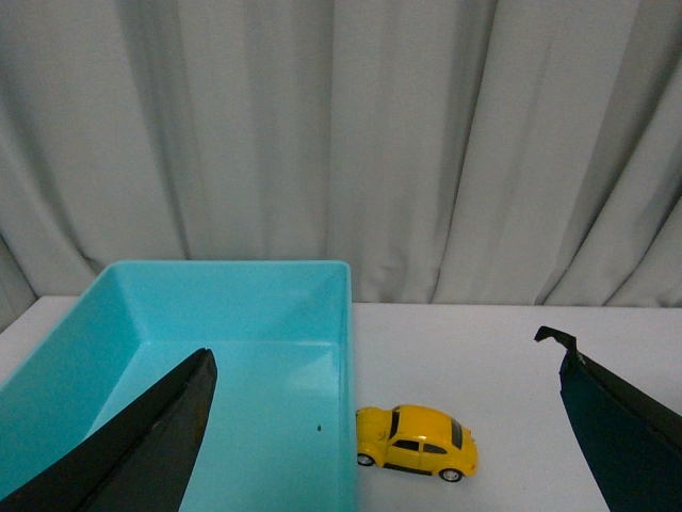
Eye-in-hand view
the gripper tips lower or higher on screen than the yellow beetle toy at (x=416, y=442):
higher
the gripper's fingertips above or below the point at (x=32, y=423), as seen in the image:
above
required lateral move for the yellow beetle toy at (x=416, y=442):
right
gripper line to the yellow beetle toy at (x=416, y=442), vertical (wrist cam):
down by 22 cm
